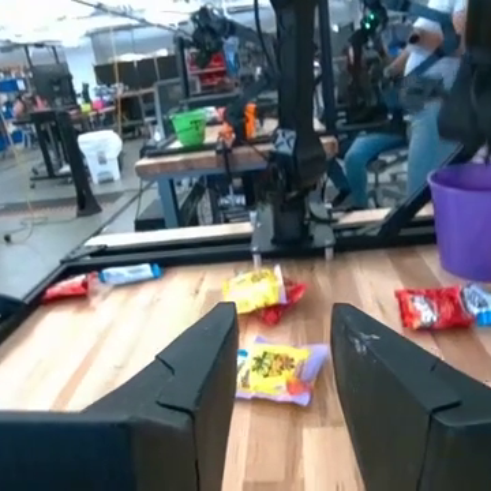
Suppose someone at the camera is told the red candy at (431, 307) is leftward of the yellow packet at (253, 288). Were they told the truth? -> No
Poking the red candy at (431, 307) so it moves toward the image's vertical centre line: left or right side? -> Right
